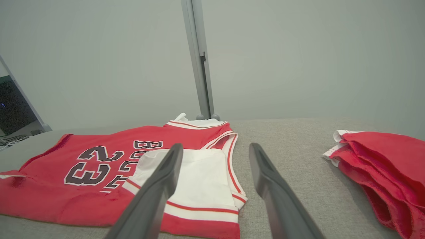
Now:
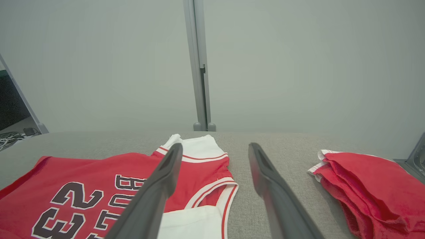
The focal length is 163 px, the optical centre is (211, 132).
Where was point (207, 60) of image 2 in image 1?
[207, 49]
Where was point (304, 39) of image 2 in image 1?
[311, 16]
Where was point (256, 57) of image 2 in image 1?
[259, 40]
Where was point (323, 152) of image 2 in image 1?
[340, 132]
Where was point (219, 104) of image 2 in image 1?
[221, 93]
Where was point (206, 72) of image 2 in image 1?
[206, 61]
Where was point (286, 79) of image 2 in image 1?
[292, 62]
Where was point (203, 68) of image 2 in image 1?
[203, 56]
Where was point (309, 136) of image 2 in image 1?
[321, 119]
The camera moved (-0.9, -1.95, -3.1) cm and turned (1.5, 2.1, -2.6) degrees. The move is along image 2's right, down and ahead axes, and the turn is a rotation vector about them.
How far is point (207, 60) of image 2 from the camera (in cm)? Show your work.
In image 1: (207, 49)
Lens distortion: small
Without the rotation = (207, 49) rotated by (-1.5, -2.1, 2.6) degrees = (205, 54)
Parallax in y = 54 - 60 = -6 px, too small to triangulate
Estimated depth ~ 65.7 cm
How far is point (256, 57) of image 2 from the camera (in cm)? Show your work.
In image 1: (259, 40)
Lens distortion: small
Without the rotation = (259, 40) rotated by (-1.5, -2.1, 2.6) degrees = (256, 49)
Parallax in y = 49 - 57 = -8 px, too small to triangulate
Estimated depth ~ 62.2 cm
